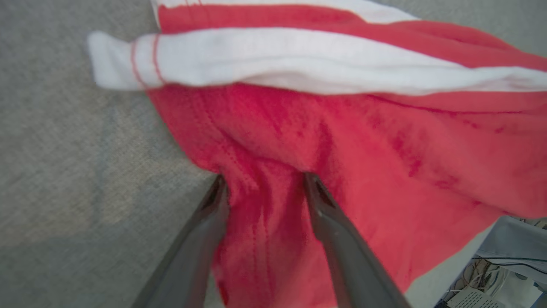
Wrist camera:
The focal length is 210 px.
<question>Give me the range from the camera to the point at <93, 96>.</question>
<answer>7.5 cm</answer>
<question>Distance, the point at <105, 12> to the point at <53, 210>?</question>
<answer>7.6 cm</answer>
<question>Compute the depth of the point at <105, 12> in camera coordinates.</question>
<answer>7.4 cm</answer>
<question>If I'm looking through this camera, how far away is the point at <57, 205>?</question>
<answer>7.4 cm</answer>
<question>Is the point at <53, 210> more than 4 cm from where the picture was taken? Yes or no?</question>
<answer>Yes</answer>
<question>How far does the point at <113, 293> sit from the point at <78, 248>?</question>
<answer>2.4 cm</answer>
